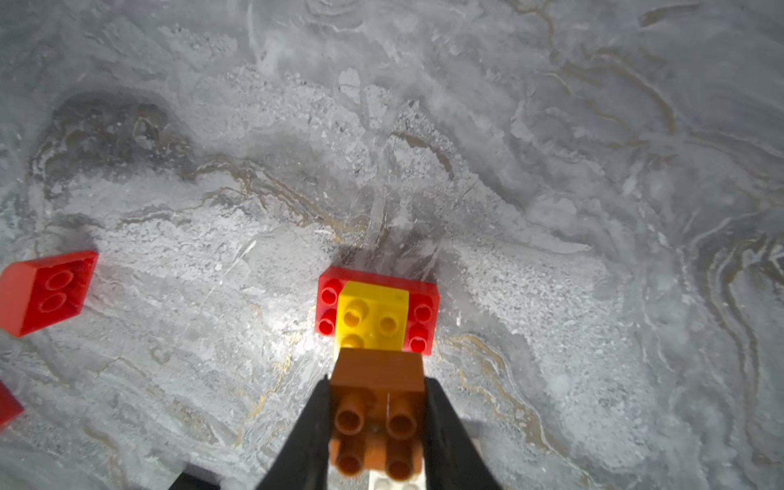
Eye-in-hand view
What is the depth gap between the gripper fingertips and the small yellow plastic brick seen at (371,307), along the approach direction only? Approx. 3.7 centimetres.
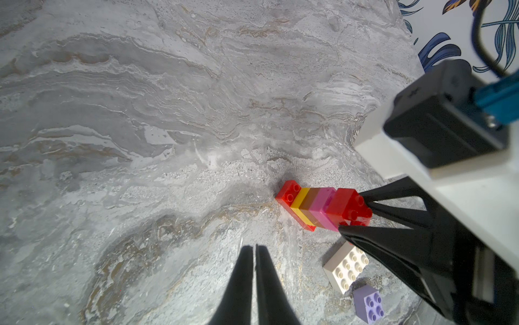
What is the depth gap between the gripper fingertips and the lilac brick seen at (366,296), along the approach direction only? Approx. 8.2 centimetres.
